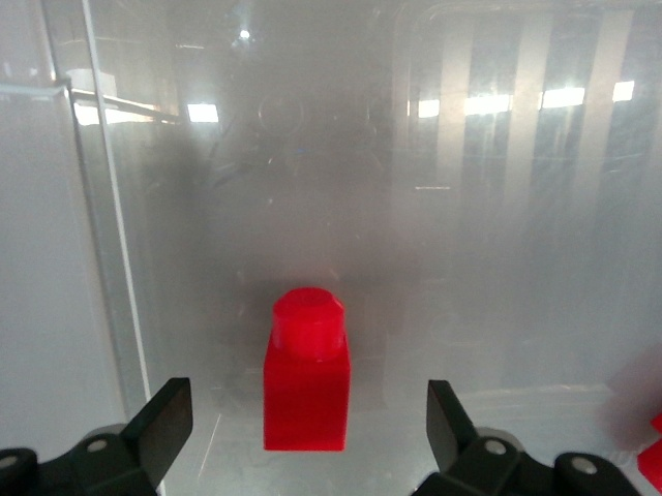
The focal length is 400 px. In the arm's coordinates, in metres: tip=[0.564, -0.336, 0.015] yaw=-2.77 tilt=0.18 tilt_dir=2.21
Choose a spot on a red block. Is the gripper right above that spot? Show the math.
Red block: at (306, 362)
Where the gripper would land: (309, 403)
Error right in the picture: about 0.000 m
Error up in the picture: about 0.029 m
Picture right, in the arm's axes = (cos(yaw), sin(yaw)) = (cos(-2.77), sin(-2.77)) = (-0.932, -0.363)
Picture up, in the arm's axes = (-sin(yaw), cos(yaw)) = (0.363, -0.932)
Move = error right * picture right + error up * picture up = 0.000 * (-0.932, -0.363) + 0.029 * (0.363, -0.932) = (0.011, -0.027) m
Goal = tip + move = (0.564, -0.336) + (0.011, -0.027) = (0.575, -0.363) m
Distance to move = sqrt(0.011^2 + (-0.027)^2) = 0.029 m
Lined up (within 0.02 m)? 0.029 >= 0.02, so no
